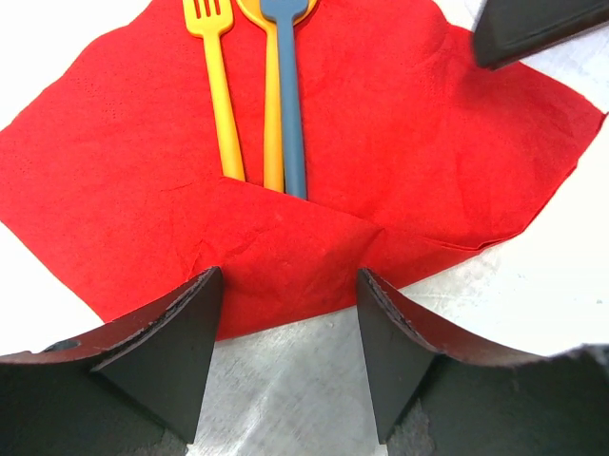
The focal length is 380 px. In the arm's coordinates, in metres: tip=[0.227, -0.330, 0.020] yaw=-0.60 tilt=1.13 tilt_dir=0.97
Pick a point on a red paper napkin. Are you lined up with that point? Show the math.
Red paper napkin: at (439, 154)
Where the gripper would land if it went straight down: (290, 275)
Offset right in the image ≈ 0.064 m
Offset up in the image ≈ 0.053 m
Image right, in the arm's axes = (cos(yaw), sin(yaw)) = (cos(-0.60), sin(-0.60)) = (0.825, -0.565)
Image up, in the arm's axes = (-sin(yaw), cos(yaw)) = (0.565, 0.825)
Move = offset right * image right + offset up * image up = 0.064 * (0.825, -0.565) + 0.053 * (0.565, 0.825) = (0.083, 0.008) m
Goal = tip + move = (0.227, -0.330) + (0.083, 0.008) = (0.310, -0.322) m
Length of the move = sqrt(0.083^2 + 0.008^2) = 0.083 m
Lined up (within 0.02 m)? 0.083 >= 0.02, so no
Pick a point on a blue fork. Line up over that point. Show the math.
Blue fork: at (290, 111)
Where the gripper would land if it went straight down: (290, 275)
Offset right in the image ≈ -0.001 m
Offset up in the image ≈ 0.070 m
Image right, in the arm's axes = (cos(yaw), sin(yaw)) = (cos(-0.60), sin(-0.60)) = (0.825, -0.565)
Image up, in the arm's axes = (-sin(yaw), cos(yaw)) = (0.565, 0.825)
Move = offset right * image right + offset up * image up = -0.001 * (0.825, -0.565) + 0.070 * (0.565, 0.825) = (0.039, 0.058) m
Goal = tip + move = (0.227, -0.330) + (0.039, 0.058) = (0.266, -0.272) m
Length of the move = sqrt(0.039^2 + 0.058^2) = 0.070 m
Already lined up (within 0.02 m)? 0.070 >= 0.02, so no
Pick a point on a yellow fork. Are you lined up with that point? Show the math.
Yellow fork: at (212, 21)
Where the gripper would land if it went straight down: (290, 275)
Offset right in the image ≈ -0.038 m
Offset up in the image ≈ 0.119 m
Image right, in the arm's axes = (cos(yaw), sin(yaw)) = (cos(-0.60), sin(-0.60)) = (0.825, -0.565)
Image up, in the arm's axes = (-sin(yaw), cos(yaw)) = (0.565, 0.825)
Move = offset right * image right + offset up * image up = -0.038 * (0.825, -0.565) + 0.119 * (0.565, 0.825) = (0.036, 0.120) m
Goal = tip + move = (0.227, -0.330) + (0.036, 0.120) = (0.263, -0.210) m
Length of the move = sqrt(0.036^2 + 0.120^2) = 0.125 m
Lined up (within 0.02 m)? 0.125 >= 0.02, so no
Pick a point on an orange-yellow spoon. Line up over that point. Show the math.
Orange-yellow spoon: at (257, 16)
Where the gripper would land if it went straight down: (290, 275)
Offset right in the image ≈ -0.017 m
Offset up in the image ≈ 0.120 m
Image right, in the arm's axes = (cos(yaw), sin(yaw)) = (cos(-0.60), sin(-0.60)) = (0.825, -0.565)
Image up, in the arm's axes = (-sin(yaw), cos(yaw)) = (0.565, 0.825)
Move = offset right * image right + offset up * image up = -0.017 * (0.825, -0.565) + 0.120 * (0.565, 0.825) = (0.054, 0.109) m
Goal = tip + move = (0.227, -0.330) + (0.054, 0.109) = (0.281, -0.221) m
Length of the move = sqrt(0.054^2 + 0.109^2) = 0.122 m
Already lined up (within 0.02 m)? 0.122 >= 0.02, so no
